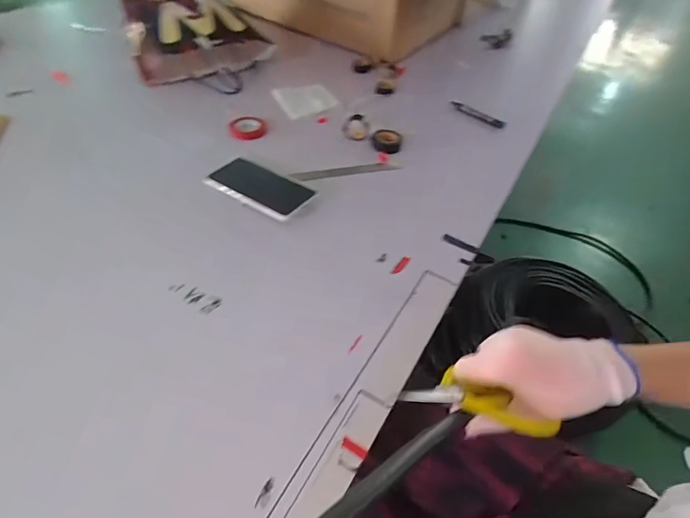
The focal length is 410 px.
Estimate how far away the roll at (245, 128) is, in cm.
73.5
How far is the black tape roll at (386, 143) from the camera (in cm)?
71.6
